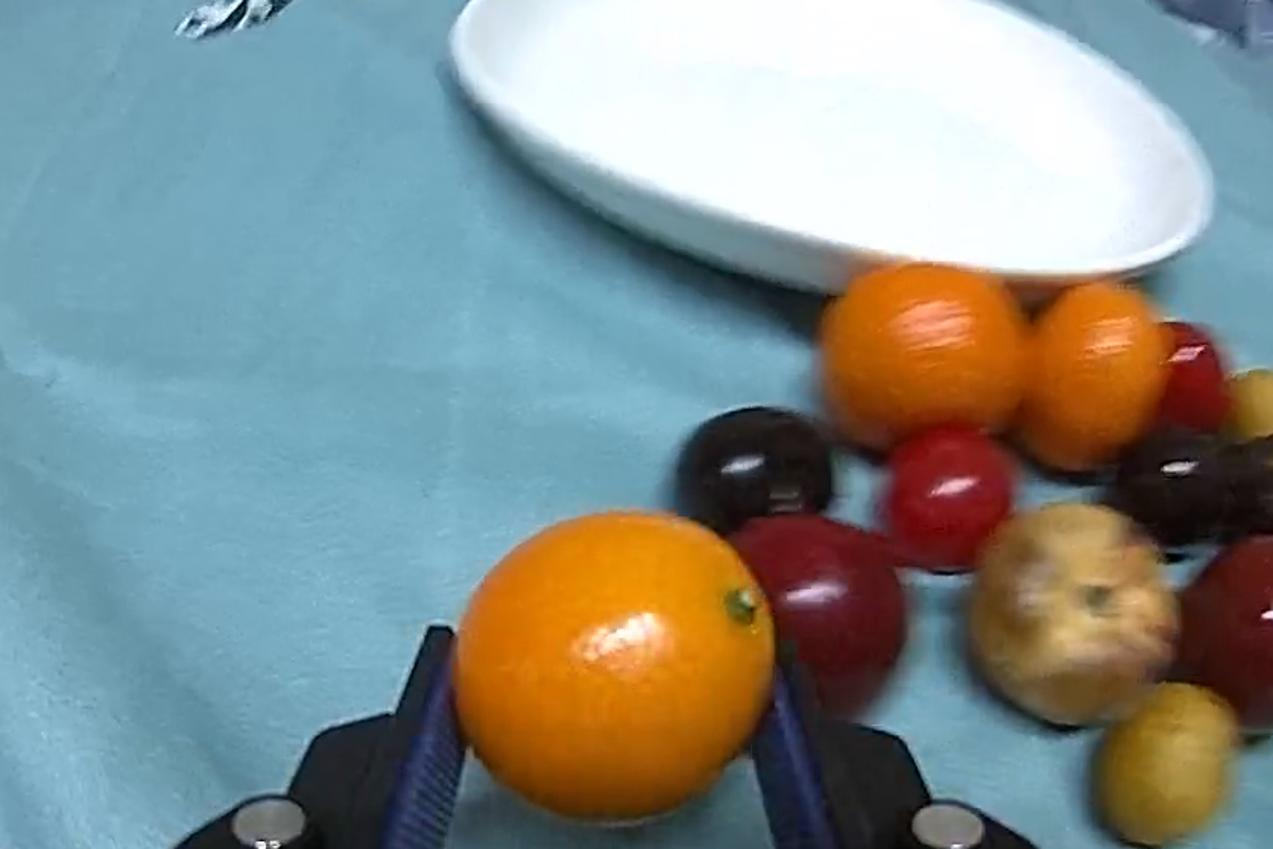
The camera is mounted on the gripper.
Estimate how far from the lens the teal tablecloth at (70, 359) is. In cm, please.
20.3 centimeters.
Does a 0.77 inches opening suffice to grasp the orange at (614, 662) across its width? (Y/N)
N.
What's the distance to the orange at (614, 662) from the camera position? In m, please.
0.095 meters.
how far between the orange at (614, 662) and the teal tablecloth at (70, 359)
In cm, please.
17.5 centimeters.
